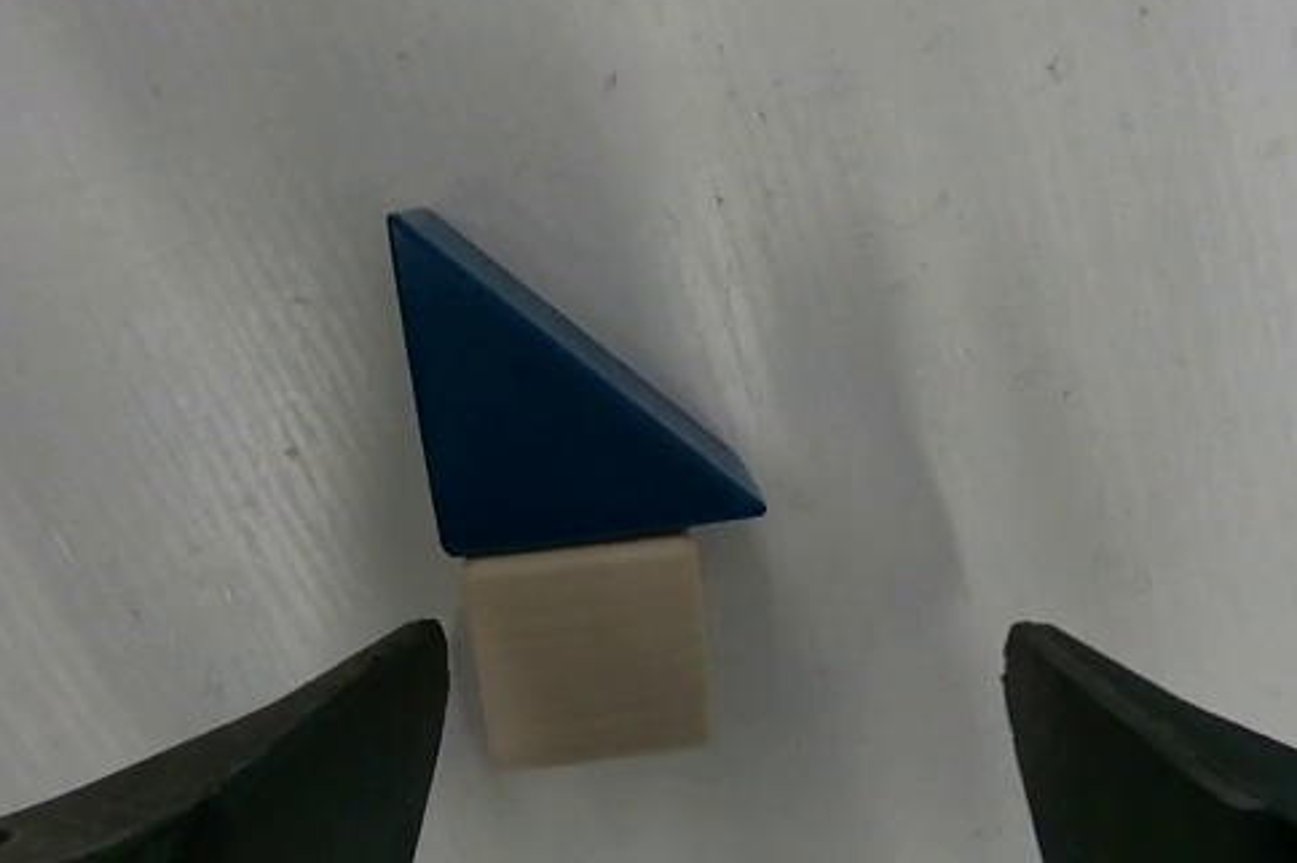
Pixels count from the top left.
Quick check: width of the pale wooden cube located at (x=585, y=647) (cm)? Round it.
Just about 3 cm.
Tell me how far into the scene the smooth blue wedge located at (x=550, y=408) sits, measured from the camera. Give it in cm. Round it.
Roughly 12 cm.
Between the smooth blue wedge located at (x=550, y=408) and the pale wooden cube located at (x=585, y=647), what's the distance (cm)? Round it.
Just about 3 cm.
